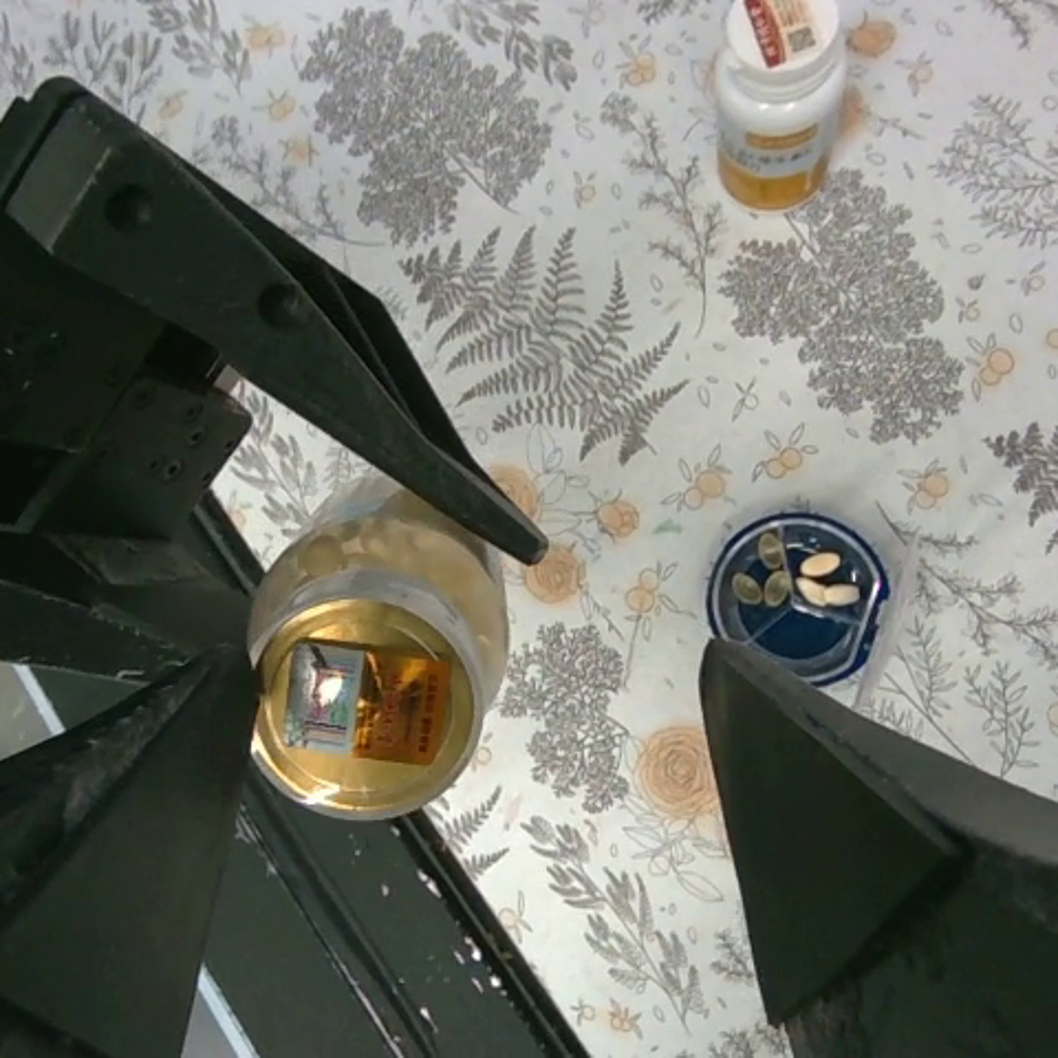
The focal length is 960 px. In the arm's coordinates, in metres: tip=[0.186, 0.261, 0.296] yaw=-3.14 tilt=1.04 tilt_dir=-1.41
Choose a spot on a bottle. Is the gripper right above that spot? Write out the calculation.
Bottle: pixel (779, 78)
Where the gripper would land: (482, 657)
Gap right in the image ≈ 0.061 m
Gap up in the image ≈ 0.211 m
Image right, in the arm's axes = (cos(yaw), sin(yaw)) = (cos(-3.14), sin(-3.14)) = (-1.000, -0.002)
Image up, in the arm's axes = (-sin(yaw), cos(yaw)) = (0.002, -1.000)
Move = gap right * image right + gap up * image up = 0.061 * (-1.000, -0.002) + 0.211 * (0.002, -1.000) = (-0.061, -0.211) m
Goal = tip + move = (0.186, 0.261) + (-0.061, -0.211) = (0.125, 0.050) m
Distance to move = sqrt((-0.061)^2 + (-0.211)^2) = 0.220 m
Lined up (within 0.02 m)? 0.220 >= 0.02, so no
